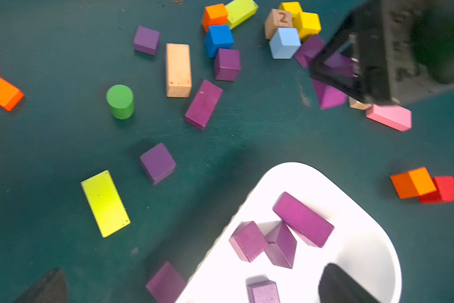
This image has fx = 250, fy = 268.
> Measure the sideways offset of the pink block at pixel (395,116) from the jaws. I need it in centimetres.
29.6 cm to the right
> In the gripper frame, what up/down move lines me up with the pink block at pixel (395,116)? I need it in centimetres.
6.7 cm down
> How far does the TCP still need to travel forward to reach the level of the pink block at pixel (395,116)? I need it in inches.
10.8 in
